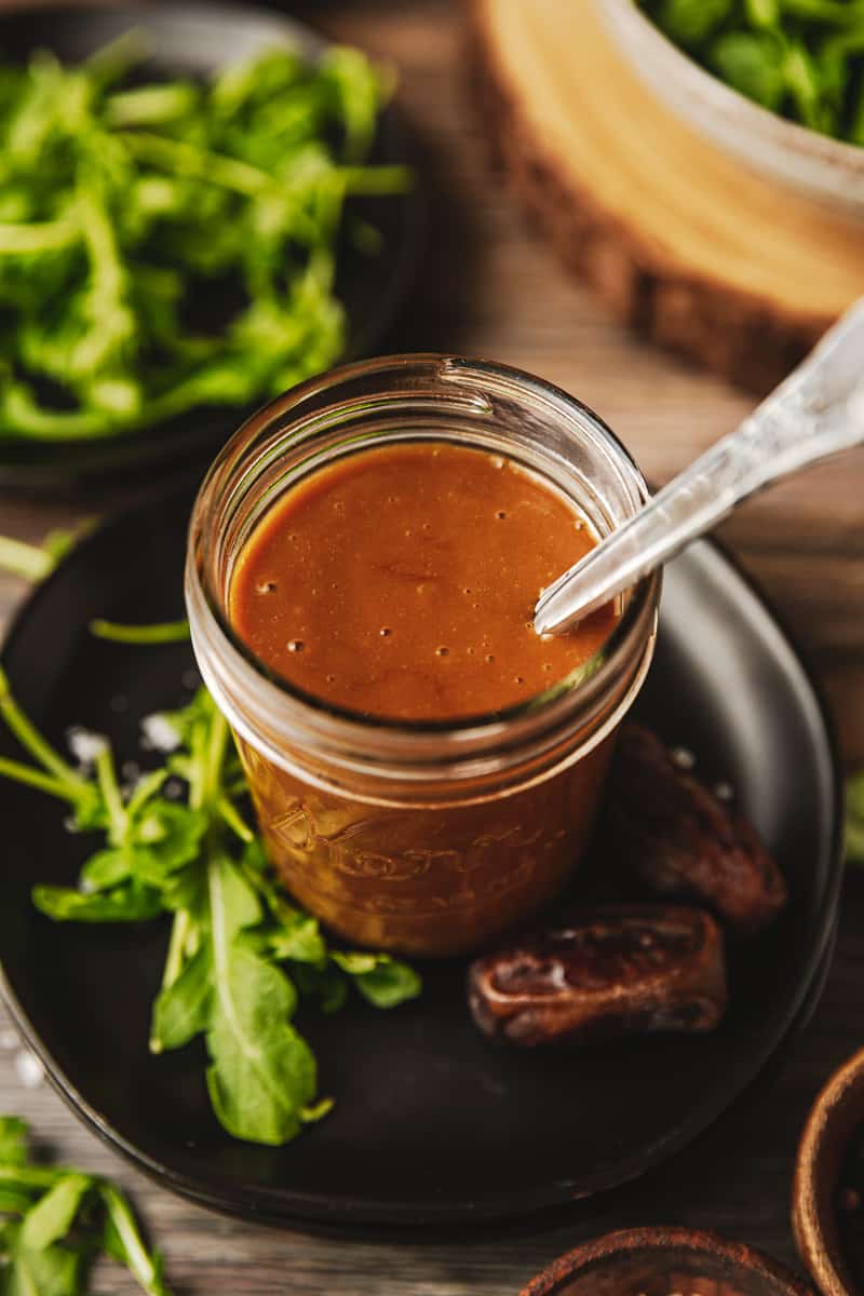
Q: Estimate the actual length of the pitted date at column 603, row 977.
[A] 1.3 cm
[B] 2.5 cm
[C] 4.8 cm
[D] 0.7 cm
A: [C] 4.8 cm
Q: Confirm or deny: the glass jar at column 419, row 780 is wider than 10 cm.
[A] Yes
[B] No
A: [B] No
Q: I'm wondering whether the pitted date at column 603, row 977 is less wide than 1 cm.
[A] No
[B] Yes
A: [A] No
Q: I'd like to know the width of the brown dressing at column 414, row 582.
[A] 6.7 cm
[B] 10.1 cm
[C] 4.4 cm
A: [A] 6.7 cm
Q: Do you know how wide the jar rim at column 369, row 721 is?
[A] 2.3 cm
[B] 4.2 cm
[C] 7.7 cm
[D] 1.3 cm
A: [C] 7.7 cm
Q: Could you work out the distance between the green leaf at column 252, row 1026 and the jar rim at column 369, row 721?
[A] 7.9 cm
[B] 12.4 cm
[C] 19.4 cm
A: [A] 7.9 cm
